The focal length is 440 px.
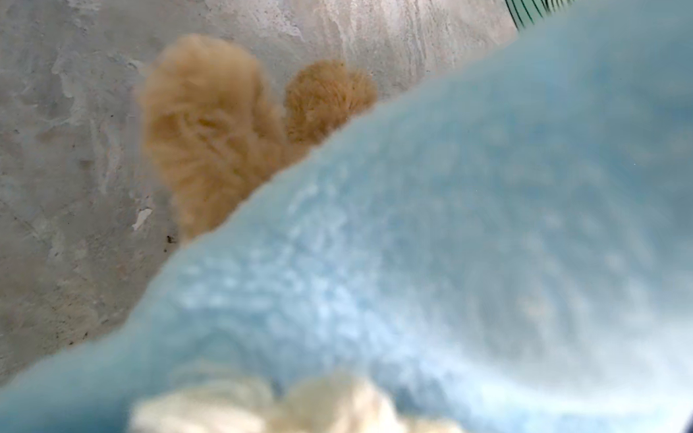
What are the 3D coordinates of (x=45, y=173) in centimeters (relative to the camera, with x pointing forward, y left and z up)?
(19.4, 12.7, 1.8)

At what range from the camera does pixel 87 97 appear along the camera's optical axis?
0.209 meters

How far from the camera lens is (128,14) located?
0.739ft

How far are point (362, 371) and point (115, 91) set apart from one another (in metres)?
0.213

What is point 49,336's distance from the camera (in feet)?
0.621

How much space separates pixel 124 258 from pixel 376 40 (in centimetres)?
25.0

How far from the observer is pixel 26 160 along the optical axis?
0.625ft

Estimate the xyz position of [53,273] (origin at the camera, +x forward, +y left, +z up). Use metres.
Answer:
(0.192, 0.120, -0.021)

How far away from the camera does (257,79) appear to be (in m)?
0.104

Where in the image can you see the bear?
(217, 127)

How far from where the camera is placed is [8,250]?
183mm

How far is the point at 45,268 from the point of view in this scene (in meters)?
0.190

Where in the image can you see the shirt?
(498, 244)

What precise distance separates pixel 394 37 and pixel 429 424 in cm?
37.0

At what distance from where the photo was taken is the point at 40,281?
0.620ft
